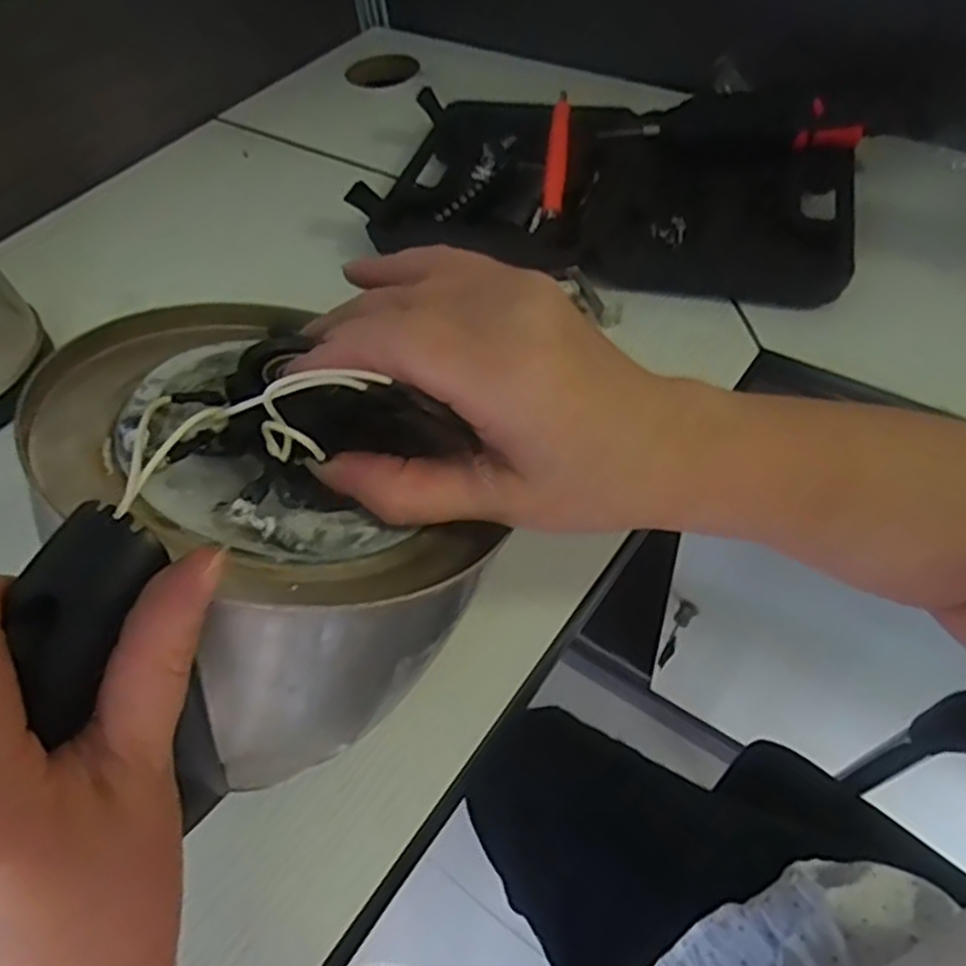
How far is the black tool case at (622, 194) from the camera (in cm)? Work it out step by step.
Endpoints: (348, 191), (854, 249)
True size ~ 38.8 cm
Size in pixels = sqrt((854 - 348)**2 + (249 - 191)**2) = 509 px
Focal length ~ 730 px
Distance from the camera = focal length * true size / size in pixels = 730 * 38.8 / 509 = 55.6 cm
